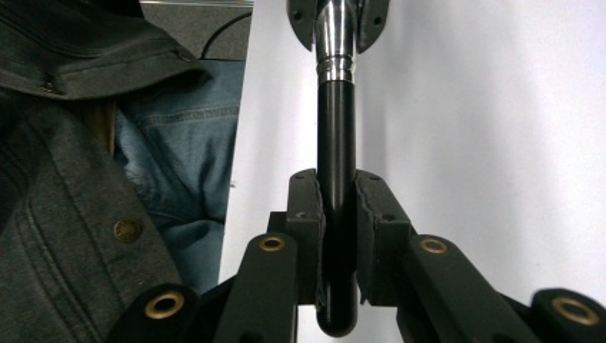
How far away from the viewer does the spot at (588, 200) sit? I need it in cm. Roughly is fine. 16
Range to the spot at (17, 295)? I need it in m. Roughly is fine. 0.19
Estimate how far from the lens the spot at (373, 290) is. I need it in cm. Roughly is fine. 8
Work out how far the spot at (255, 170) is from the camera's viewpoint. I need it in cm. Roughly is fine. 17
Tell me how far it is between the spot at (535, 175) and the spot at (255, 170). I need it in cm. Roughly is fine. 15
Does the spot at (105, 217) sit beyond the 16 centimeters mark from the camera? yes
